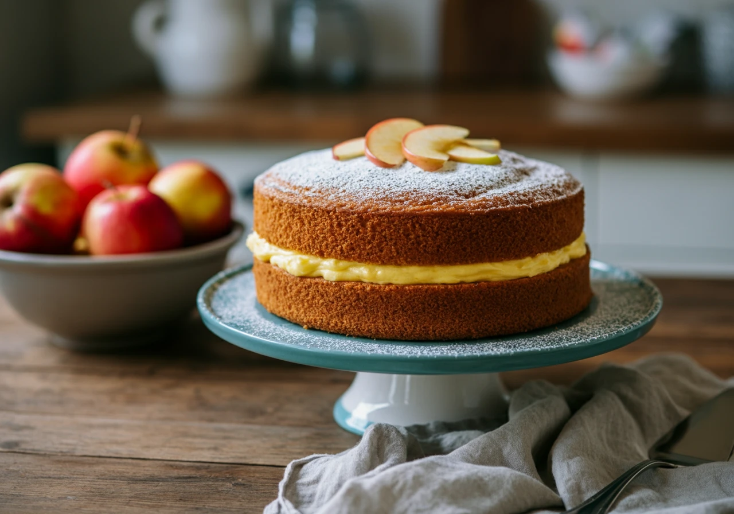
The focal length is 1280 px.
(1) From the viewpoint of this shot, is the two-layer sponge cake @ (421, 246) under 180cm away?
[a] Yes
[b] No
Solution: [a]
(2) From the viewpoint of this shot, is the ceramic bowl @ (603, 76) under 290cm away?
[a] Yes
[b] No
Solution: [a]
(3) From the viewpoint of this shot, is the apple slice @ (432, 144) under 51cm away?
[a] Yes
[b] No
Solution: [b]
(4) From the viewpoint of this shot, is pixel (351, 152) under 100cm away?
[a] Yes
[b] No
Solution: [a]
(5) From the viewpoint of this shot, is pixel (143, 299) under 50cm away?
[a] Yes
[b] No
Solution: [b]
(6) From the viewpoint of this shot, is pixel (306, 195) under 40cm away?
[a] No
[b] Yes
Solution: [a]
